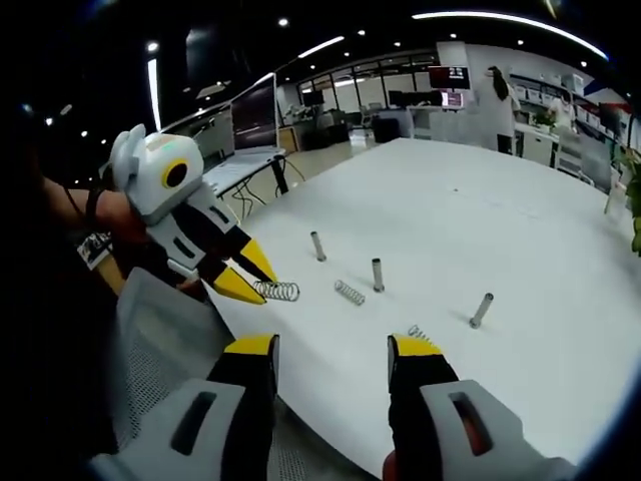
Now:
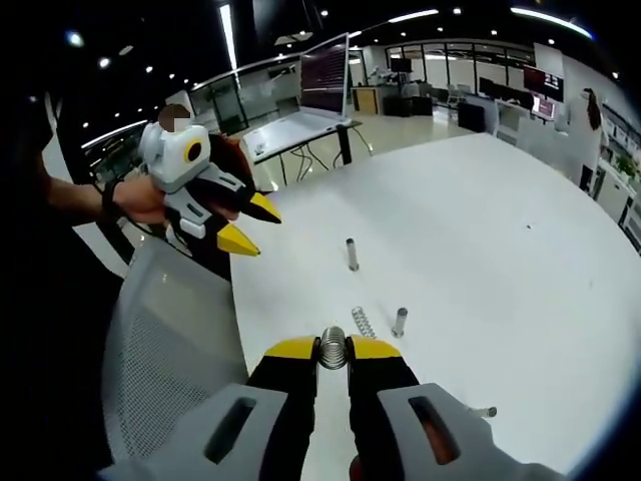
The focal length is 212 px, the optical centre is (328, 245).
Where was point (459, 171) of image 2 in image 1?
[385, 171]
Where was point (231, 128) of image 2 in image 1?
hidden
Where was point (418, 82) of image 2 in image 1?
[331, 111]
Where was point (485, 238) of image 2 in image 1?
[422, 207]
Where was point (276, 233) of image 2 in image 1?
hidden
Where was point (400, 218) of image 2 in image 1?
[347, 215]
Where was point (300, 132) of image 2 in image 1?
[244, 168]
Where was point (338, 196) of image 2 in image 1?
[288, 216]
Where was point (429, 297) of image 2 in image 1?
[393, 257]
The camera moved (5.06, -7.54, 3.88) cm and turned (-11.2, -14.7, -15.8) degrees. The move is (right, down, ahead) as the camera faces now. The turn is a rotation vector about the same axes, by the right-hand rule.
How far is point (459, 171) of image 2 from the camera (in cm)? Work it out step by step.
Match in image 1: (385, 171)
Lens distortion: too large to triangulate
Estimated depth ≈ 49.9 cm
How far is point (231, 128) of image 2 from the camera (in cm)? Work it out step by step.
Match in image 1: hidden, so can't triangulate
Estimated depth ≈ 482.6 cm
